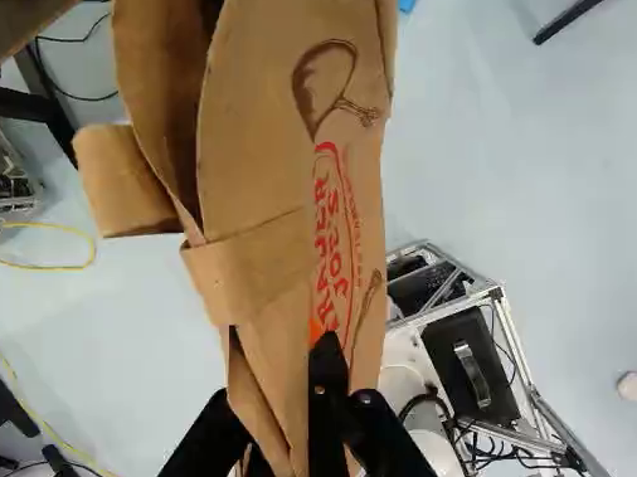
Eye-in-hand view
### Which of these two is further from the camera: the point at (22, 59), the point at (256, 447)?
The point at (22, 59)

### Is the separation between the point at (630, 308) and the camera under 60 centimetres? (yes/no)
No

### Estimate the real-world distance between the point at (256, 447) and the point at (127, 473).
215.0 centimetres

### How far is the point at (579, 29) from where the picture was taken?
101.4 centimetres

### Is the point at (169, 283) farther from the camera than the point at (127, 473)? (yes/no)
No

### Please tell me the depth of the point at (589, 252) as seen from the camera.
112.0 centimetres

